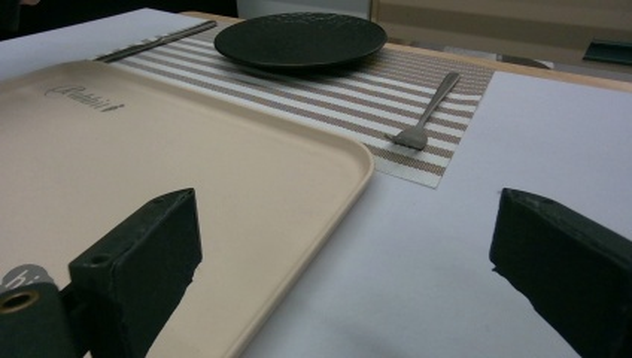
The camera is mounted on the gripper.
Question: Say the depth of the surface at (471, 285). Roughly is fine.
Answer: It's roughly 16 centimeters from the lens.

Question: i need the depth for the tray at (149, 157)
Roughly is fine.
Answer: It's 24 centimeters away.

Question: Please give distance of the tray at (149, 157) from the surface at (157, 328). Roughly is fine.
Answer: About 20 centimeters, straight-line.

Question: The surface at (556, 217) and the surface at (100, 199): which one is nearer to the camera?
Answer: It's the surface at (556, 217).

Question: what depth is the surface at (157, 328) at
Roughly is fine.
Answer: Close to 7 centimeters.

